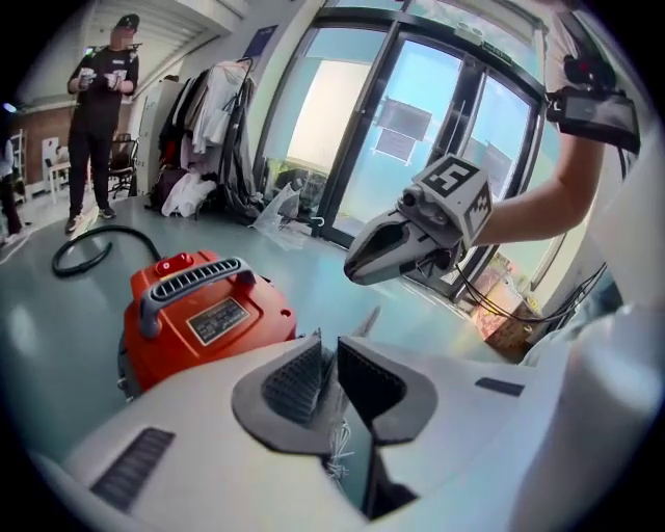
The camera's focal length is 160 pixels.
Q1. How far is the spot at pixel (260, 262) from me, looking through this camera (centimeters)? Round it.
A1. Its depth is about 92 cm.

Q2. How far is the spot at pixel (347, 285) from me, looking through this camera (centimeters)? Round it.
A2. Its depth is about 104 cm.

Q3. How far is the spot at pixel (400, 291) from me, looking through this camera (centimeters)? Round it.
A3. Its depth is about 120 cm.

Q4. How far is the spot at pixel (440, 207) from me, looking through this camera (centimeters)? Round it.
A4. Its depth is about 15 cm.

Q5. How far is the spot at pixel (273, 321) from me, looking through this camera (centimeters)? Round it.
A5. Its depth is about 15 cm.

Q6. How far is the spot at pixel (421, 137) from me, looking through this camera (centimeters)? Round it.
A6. Its depth is about 97 cm.

